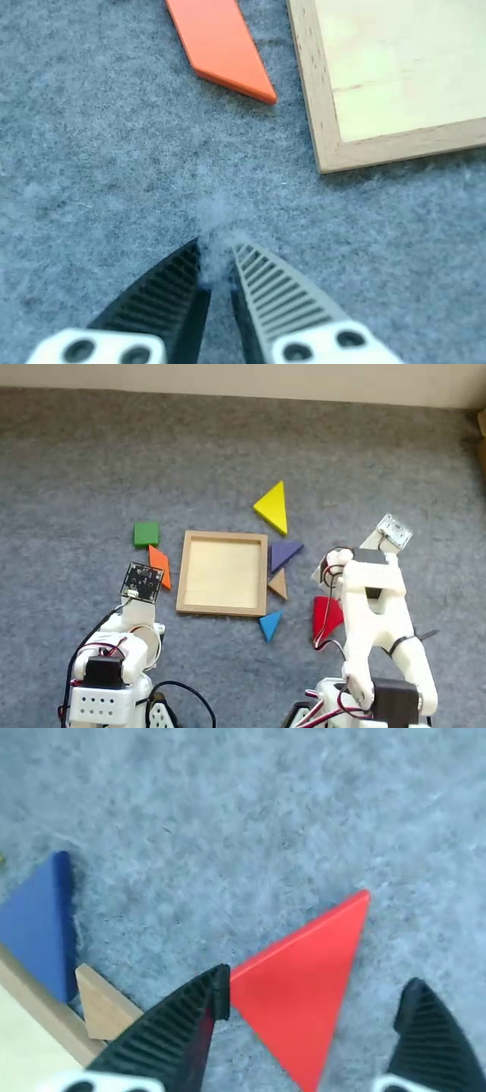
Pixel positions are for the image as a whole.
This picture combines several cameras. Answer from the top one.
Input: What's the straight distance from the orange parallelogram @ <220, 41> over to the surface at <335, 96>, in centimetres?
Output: 4.7
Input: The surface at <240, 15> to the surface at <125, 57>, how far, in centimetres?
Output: 5.0
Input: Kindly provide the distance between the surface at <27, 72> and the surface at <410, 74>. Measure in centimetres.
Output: 15.5
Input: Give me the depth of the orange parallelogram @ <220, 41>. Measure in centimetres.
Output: 12.8
